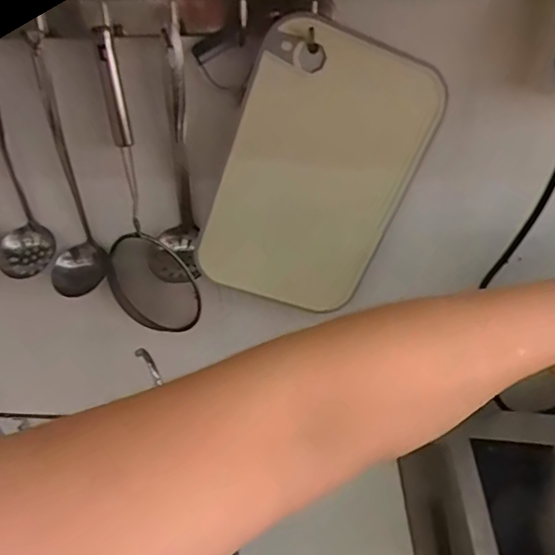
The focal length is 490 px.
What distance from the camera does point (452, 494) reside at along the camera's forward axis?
0.55m

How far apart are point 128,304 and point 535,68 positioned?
0.52 metres

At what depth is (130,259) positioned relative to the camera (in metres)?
0.57

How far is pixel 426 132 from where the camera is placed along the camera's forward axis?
0.52 metres

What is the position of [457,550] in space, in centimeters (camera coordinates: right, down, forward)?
(19.1, 28.9, 52.4)

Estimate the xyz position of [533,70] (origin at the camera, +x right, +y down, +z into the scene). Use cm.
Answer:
(25.7, -20.7, 49.5)

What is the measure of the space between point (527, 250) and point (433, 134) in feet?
0.59

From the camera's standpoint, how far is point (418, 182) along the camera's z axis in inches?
21.13

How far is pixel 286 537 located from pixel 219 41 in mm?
538

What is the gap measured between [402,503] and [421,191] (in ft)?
1.19

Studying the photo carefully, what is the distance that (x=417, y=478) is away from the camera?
58.7 centimetres

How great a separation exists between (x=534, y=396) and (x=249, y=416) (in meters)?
0.58

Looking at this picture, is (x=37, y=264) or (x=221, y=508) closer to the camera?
(x=221, y=508)

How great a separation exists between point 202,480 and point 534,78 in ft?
1.68

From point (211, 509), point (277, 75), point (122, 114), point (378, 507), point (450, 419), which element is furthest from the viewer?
point (378, 507)

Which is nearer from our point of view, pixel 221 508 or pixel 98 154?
pixel 221 508

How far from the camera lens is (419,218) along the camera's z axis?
22.01 inches

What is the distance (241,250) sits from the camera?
0.57 metres

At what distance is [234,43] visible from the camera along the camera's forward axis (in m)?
0.48

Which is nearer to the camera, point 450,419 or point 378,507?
point 450,419

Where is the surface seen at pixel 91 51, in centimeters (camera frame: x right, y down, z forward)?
(-17.9, -21.8, 47.7)

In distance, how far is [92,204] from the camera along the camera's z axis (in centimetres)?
60.0

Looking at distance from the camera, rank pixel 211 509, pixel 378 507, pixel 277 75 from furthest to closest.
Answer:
pixel 378 507 > pixel 277 75 > pixel 211 509
